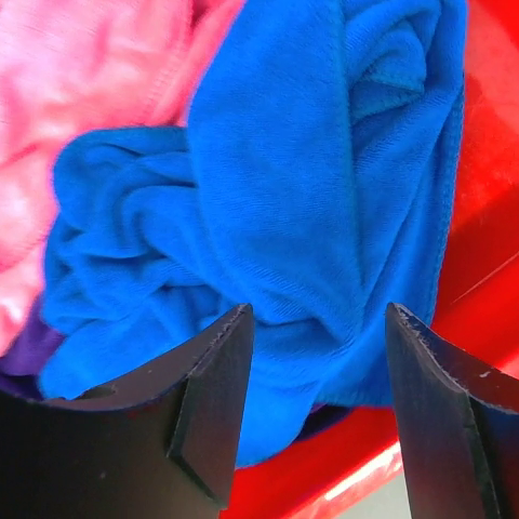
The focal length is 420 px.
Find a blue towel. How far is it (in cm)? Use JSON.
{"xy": [298, 200], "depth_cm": 18.5}
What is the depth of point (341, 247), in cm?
18.6
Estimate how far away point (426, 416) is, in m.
0.092
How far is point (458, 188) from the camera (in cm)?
22.6
